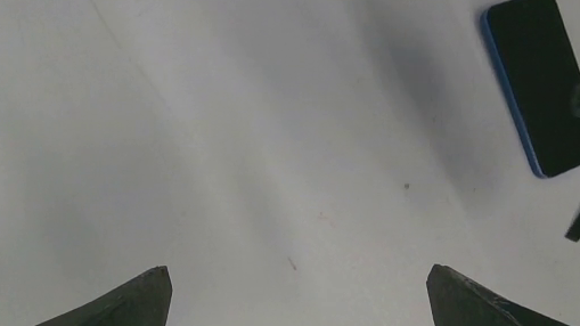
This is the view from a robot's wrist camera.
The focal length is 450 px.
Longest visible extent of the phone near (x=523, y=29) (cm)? Approx. 14.7 cm
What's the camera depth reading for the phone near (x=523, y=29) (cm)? Approx. 36.0 cm
